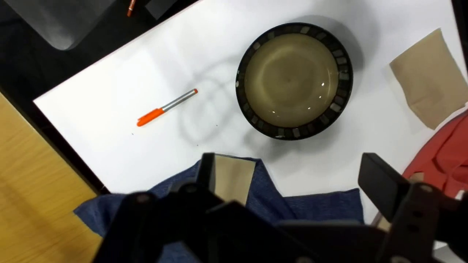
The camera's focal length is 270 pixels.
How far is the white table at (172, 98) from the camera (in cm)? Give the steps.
Physical size ≈ 70.9 cm
Endpoints: (38, 98), (405, 98)
Size in the image = 405 - 38 = 367 px
Distance from the camera = focal length * physical size / size in the image = 270 * 70.9 / 367 = 52.2 cm
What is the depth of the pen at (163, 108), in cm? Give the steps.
Physical size ≈ 14.0 cm
Endpoints: (136, 124), (197, 90)
Size in the image = sqrt((197 - 136)^2 + (124 - 90)^2) = 70 px
Distance from the camera = focal length * physical size / size in the image = 270 * 14.0 / 70 = 54.0 cm
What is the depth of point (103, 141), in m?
0.54
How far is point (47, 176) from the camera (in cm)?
53.6
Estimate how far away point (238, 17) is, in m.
0.47
